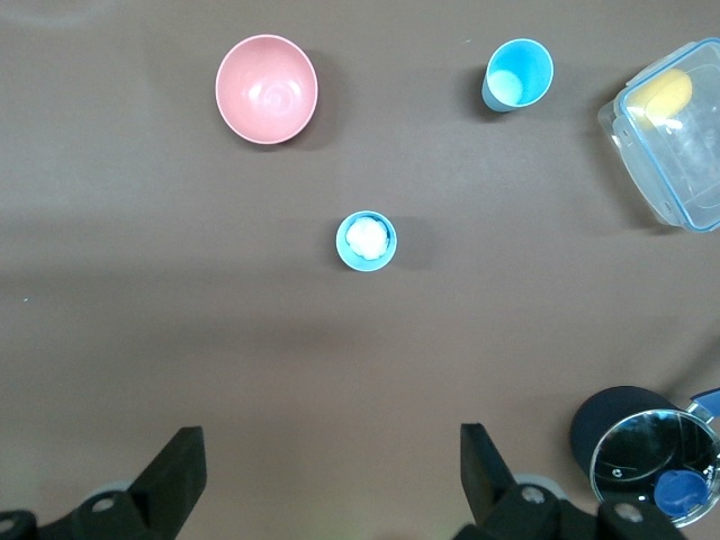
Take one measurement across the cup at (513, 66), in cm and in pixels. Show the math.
Real size ≈ 8.0 cm
Edge pixels: (506, 43), (525, 105)
Size in the image = √((525 − 506)² + (105 − 43)²) = 65 px
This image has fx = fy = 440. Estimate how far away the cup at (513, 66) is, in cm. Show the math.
Depth = focal length × real size / size in the image = 440 × 8.0 / 65 = 54.2 cm
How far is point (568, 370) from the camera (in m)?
0.63
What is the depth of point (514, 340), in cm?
63.1
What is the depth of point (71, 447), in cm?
71.6
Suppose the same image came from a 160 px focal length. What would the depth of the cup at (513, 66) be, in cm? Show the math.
Depth = focal length × real size / size in the image = 160 × 8.0 / 65 = 19.7 cm
